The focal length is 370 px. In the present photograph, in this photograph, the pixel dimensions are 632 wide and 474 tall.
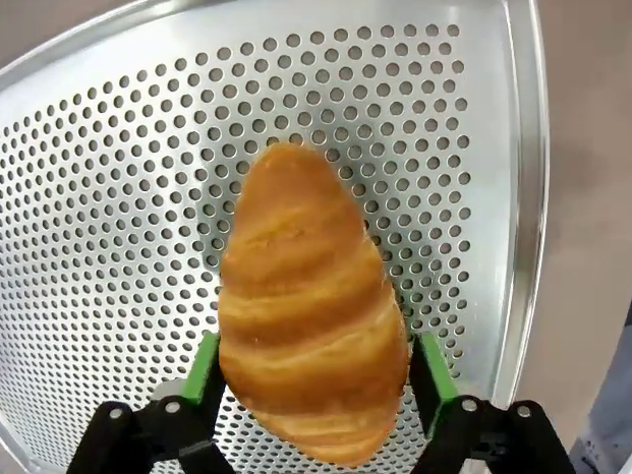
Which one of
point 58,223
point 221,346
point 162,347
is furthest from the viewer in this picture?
point 162,347

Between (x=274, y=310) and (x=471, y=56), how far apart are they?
0.363ft

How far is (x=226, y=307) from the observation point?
110mm

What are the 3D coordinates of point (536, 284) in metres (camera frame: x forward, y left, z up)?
(0.140, -0.096, -0.020)

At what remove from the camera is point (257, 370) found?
0.103 meters

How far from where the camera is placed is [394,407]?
0.117 m

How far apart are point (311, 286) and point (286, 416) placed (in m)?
0.042

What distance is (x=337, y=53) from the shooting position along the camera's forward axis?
0.117 metres

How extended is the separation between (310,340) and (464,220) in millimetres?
78

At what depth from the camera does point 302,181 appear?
10.8cm

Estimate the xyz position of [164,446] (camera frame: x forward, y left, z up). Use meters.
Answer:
(0.082, 0.041, -0.056)

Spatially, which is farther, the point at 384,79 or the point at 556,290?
the point at 556,290

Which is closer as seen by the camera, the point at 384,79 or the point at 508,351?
the point at 384,79

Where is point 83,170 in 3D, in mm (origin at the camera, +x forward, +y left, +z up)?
(132, 97, 28)

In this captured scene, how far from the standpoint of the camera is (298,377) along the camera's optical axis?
0.101 metres

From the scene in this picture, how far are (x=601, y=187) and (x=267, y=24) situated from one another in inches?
6.16

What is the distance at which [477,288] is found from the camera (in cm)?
14.8

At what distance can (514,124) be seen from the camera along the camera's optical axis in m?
0.122

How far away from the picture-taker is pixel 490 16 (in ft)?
0.352

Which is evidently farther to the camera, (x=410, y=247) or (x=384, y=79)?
(x=410, y=247)

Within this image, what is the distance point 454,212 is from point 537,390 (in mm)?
129

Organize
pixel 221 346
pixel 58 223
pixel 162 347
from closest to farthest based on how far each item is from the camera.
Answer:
pixel 221 346
pixel 58 223
pixel 162 347

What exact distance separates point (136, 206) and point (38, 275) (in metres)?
0.078
